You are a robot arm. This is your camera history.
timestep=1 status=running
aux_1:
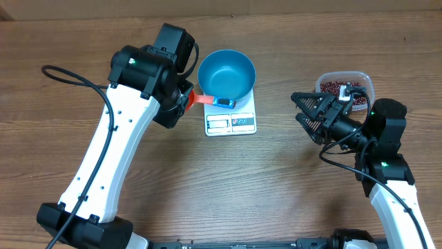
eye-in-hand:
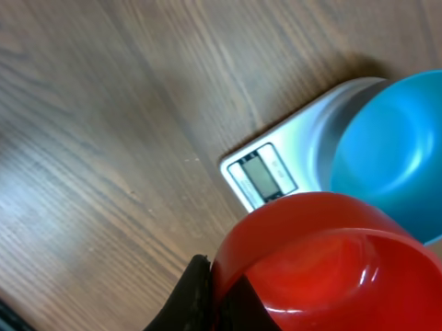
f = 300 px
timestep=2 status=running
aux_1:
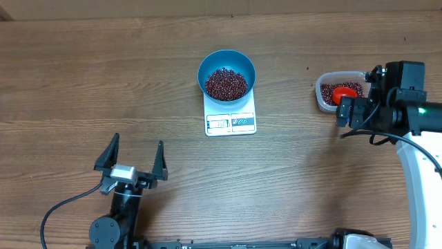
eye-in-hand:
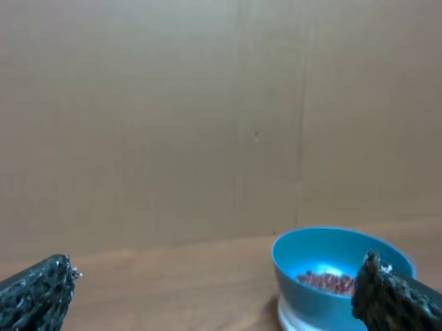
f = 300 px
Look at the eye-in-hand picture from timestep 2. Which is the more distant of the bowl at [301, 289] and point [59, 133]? point [59, 133]
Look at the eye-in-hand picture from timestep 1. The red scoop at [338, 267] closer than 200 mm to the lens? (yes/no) yes
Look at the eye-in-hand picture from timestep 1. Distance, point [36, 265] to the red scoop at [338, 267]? about 358 mm
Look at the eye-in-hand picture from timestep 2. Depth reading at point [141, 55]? about 554 mm
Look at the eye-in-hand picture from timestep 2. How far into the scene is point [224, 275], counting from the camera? about 527 mm
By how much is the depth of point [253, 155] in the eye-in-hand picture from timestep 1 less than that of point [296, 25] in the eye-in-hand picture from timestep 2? 272 mm
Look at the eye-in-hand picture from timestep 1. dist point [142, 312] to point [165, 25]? about 345 mm
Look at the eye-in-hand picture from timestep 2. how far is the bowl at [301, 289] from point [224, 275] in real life about 221 mm
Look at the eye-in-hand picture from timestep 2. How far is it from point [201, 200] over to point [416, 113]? about 537 mm
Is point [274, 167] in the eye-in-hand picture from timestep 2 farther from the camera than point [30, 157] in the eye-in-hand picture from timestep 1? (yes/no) yes
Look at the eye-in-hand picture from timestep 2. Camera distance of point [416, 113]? about 693 mm
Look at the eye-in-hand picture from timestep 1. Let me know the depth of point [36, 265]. about 341 mm
